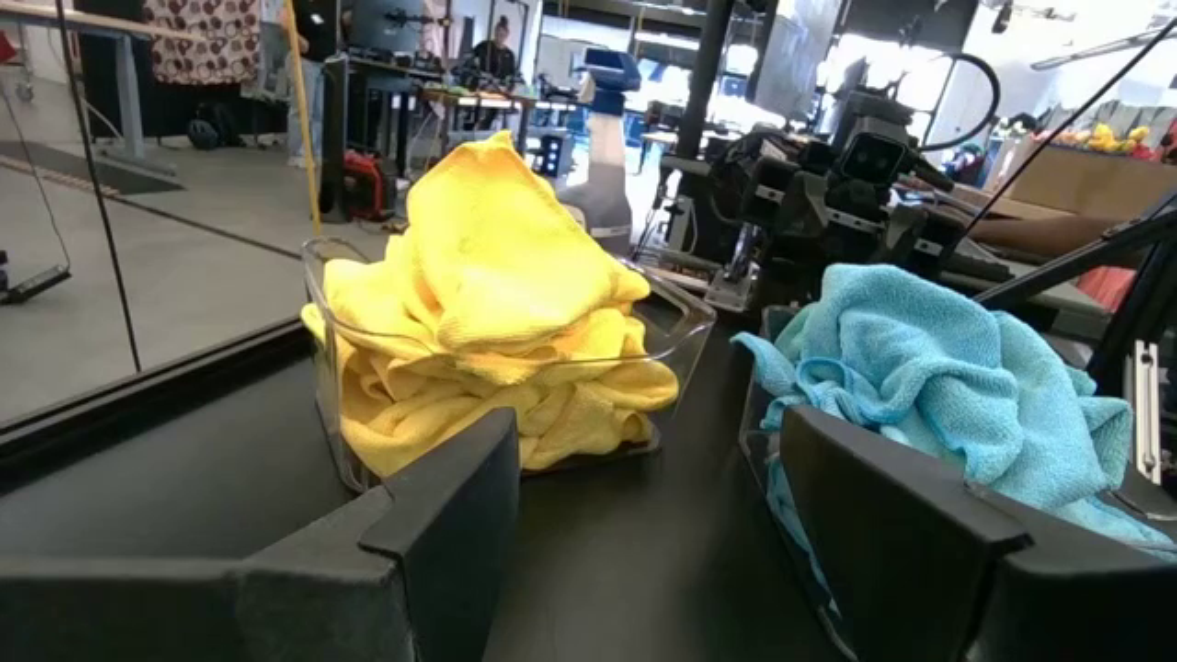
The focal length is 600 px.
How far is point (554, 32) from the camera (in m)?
4.361
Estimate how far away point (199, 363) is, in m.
0.405
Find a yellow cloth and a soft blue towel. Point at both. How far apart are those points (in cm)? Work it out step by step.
Yellow cloth: at (488, 324), depth ≈ 29.5 cm
Soft blue towel: at (922, 366), depth ≈ 28.5 cm
Difference in the image plane ≈ 21.1 cm
Depth difference = 29.5 - 28.5 = 1.0 cm
Straight-line distance = √(difference in the image plane² + depth difference²) = √(21.1² + 1.0²) = 21.1 cm
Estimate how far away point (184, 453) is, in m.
0.334
